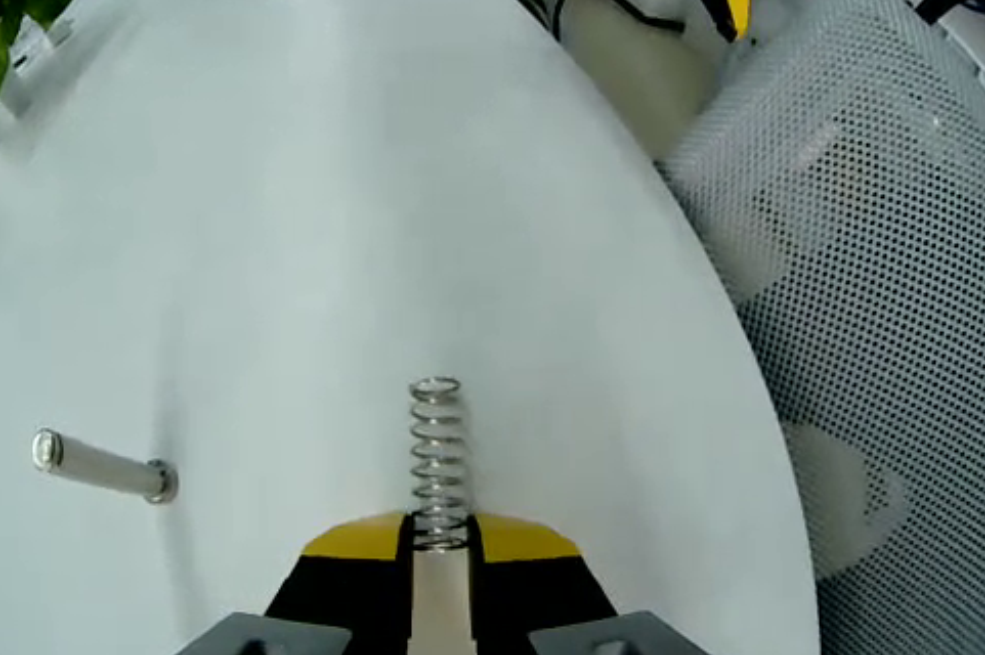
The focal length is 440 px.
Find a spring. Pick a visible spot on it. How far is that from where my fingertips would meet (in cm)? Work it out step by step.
Where the fingertips would meet: pixel (444, 535), depth ≈ 11.6 cm
Spring: pixel (441, 490), depth ≈ 12.0 cm
Forward = object depth - fingertip depth = 12.0 - 11.6 = 0.4 cm
Right of the fingertips ≈ -0.1 cm
Down from the fingertips ≈ -1.3 cm
Total distance = √(forward² + right² + down²) = √(0.4² + (-0.1)² + (-1.3)²) = 1.4 cm
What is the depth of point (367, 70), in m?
0.219
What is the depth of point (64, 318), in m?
0.155
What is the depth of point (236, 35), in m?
0.260
